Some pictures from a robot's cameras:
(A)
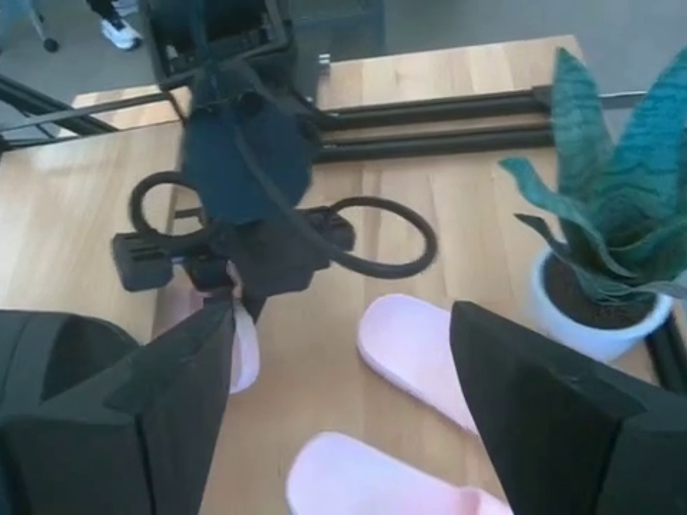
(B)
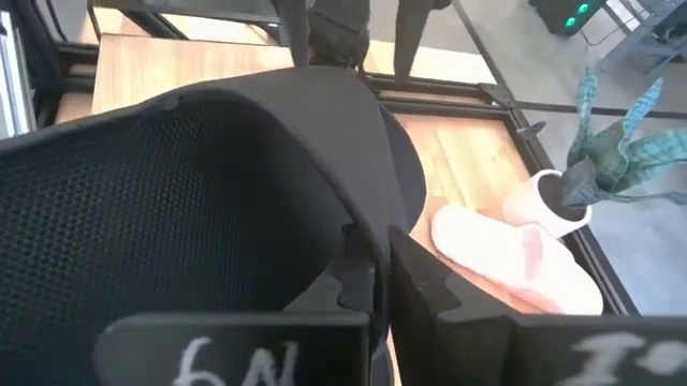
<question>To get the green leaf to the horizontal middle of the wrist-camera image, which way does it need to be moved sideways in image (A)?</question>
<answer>left</answer>
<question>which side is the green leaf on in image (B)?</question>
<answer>right</answer>
